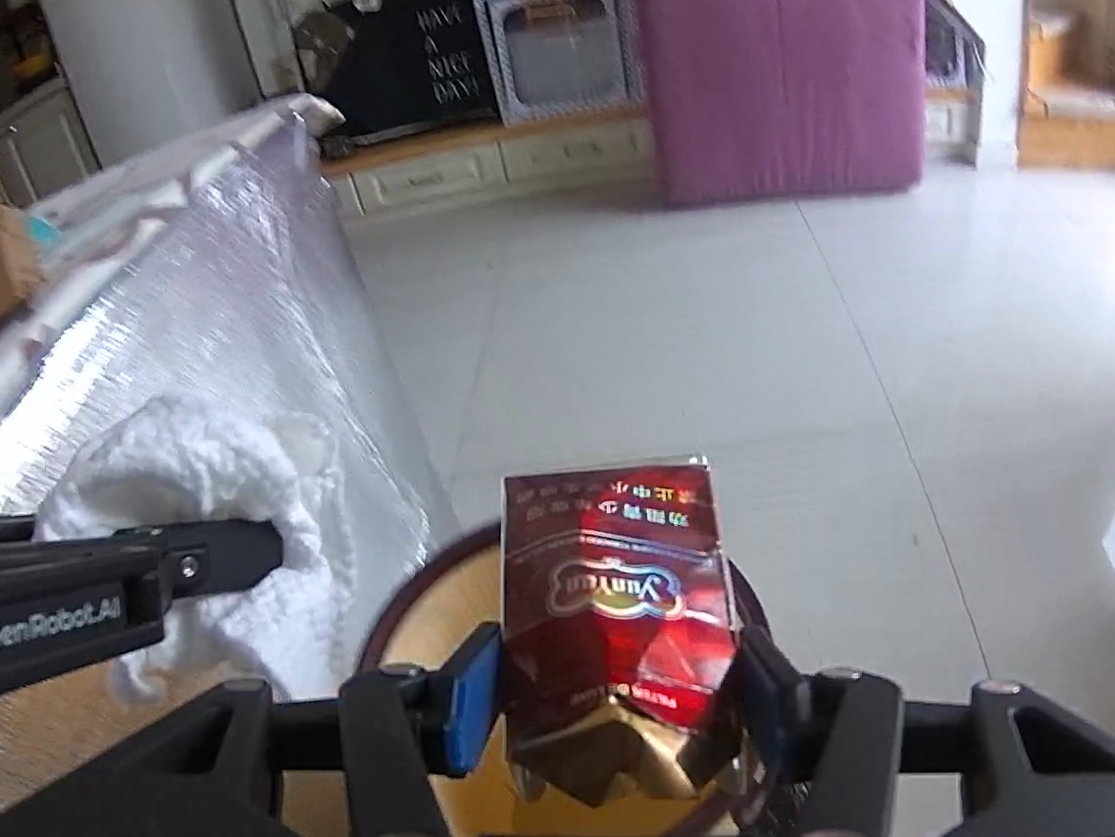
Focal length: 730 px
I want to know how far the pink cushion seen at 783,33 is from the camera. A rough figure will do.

154 centimetres

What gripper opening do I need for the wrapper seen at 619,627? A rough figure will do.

4 centimetres

